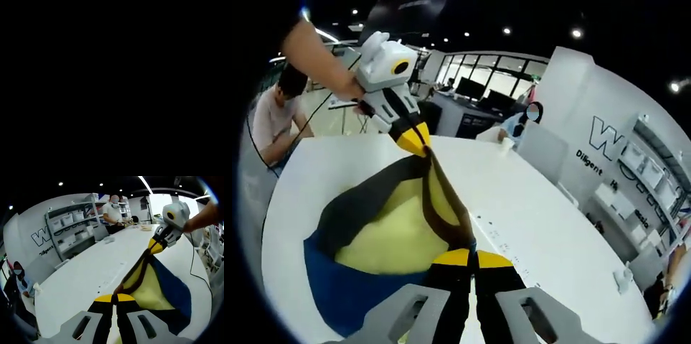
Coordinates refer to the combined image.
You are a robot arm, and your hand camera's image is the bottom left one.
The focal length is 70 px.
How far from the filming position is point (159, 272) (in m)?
0.197

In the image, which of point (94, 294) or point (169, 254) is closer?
point (94, 294)

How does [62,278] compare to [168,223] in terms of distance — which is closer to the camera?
[168,223]

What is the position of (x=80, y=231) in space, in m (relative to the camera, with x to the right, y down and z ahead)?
(-1.199, -1.003, 2.344)

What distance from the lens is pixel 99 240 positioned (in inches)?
77.27

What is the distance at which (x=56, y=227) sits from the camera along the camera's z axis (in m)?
1.265

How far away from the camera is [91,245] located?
269.7 centimetres

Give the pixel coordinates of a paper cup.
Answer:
(37, 288)

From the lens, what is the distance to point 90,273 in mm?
452

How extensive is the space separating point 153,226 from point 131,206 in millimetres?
4304

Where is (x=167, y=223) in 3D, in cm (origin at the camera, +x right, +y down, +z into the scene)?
(16.8, -11.3, 16.7)

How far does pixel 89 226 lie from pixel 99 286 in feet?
7.131

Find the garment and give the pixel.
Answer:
(157, 288)

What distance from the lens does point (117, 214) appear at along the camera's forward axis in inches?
51.76

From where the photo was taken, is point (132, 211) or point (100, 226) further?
point (132, 211)

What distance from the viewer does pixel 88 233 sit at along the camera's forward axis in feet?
6.840

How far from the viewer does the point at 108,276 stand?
0.389 metres

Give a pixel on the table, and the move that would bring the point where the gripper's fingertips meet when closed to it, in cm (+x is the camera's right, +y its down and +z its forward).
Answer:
(87, 277), offset (-15.1, 5.6, 29.3)

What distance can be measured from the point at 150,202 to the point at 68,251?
221.79 inches

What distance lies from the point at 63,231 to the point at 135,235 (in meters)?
2.190

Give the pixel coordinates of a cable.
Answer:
(191, 269)
